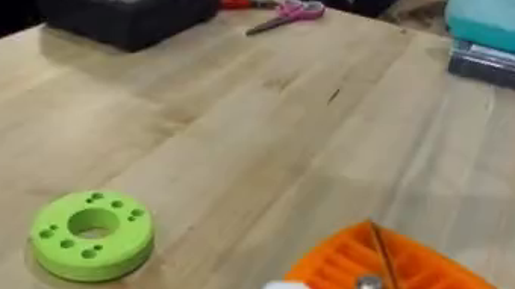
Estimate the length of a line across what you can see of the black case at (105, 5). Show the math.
Physical span ~ 26.3 cm
Edges: (38, 5), (218, 5)
Span in the image = 218 - 38 = 180 px
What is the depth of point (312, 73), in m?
0.728
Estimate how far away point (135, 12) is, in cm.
69.3
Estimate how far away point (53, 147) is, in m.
0.523
